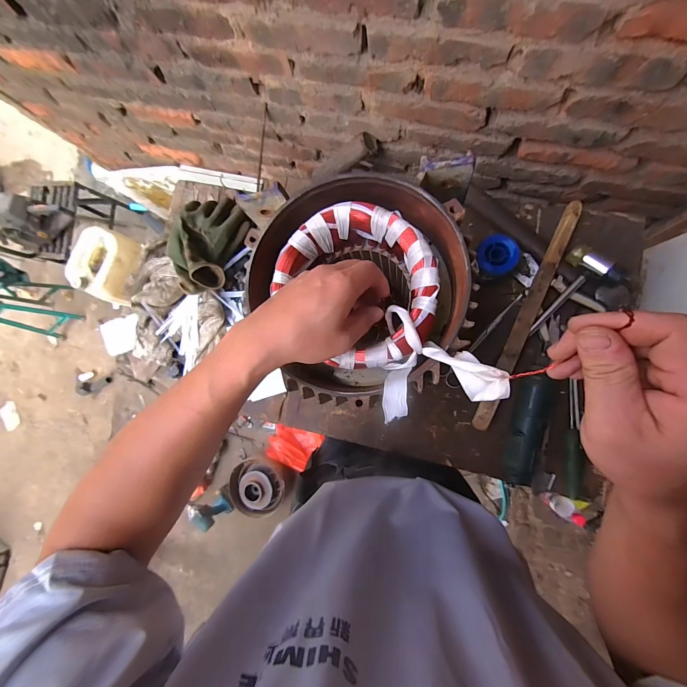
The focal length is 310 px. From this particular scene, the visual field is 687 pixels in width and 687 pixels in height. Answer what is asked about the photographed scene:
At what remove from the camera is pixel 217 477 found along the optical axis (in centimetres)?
151.3

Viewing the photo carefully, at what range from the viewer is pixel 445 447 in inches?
21.37

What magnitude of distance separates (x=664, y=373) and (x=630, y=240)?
496mm

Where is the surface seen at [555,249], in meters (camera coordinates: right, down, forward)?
(0.340, -0.152, 0.501)

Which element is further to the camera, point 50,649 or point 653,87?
point 653,87

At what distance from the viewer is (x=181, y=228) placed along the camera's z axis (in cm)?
54.8

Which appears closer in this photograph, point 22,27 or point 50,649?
point 50,649

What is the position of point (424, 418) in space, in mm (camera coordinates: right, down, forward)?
(144, 133, 556)

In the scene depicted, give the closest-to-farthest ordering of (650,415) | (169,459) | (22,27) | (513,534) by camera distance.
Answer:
1. (650,415)
2. (169,459)
3. (22,27)
4. (513,534)

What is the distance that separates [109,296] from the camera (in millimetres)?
1262

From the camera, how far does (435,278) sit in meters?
0.300

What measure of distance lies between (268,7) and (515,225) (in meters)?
0.548

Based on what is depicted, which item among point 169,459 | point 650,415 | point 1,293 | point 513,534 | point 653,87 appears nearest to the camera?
point 650,415

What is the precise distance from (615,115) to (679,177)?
0.240 meters

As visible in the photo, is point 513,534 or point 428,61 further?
point 513,534

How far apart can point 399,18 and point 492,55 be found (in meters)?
0.157

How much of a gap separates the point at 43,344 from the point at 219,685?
2.549 metres

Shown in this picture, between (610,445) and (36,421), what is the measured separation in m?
2.894

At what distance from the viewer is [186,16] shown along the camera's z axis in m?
0.560

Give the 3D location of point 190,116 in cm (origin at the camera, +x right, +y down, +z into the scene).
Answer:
(-41.2, -61.5, 84.4)

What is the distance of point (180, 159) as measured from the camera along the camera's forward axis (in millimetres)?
1085

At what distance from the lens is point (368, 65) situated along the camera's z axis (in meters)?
0.568

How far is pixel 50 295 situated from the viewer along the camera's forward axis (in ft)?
6.105
